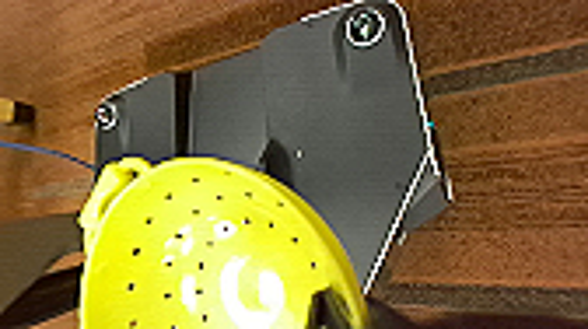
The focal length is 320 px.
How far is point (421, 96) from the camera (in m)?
0.420
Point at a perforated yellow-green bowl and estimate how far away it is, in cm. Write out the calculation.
Pixel: (215, 253)
Edge pixels: (85, 243), (337, 243)
Apparent span = 337 − 85 = 252 px
True span ≈ 10.6 cm
Distance from the camera = focal length × true span / apparent span = 320 × 10.6 / 252 = 13.5 cm
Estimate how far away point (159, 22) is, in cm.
87.7
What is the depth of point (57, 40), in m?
1.055
